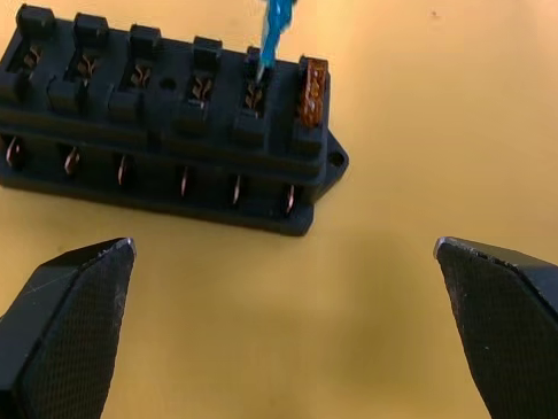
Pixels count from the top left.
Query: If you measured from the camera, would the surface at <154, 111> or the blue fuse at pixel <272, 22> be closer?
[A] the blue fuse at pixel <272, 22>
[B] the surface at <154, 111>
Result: [A] the blue fuse at pixel <272, 22>
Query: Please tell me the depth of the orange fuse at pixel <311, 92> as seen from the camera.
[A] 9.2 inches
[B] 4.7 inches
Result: [B] 4.7 inches
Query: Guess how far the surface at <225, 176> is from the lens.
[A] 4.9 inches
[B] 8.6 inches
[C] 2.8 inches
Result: [A] 4.9 inches
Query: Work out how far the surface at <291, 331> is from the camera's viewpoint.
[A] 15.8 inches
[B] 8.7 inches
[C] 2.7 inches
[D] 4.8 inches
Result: [D] 4.8 inches
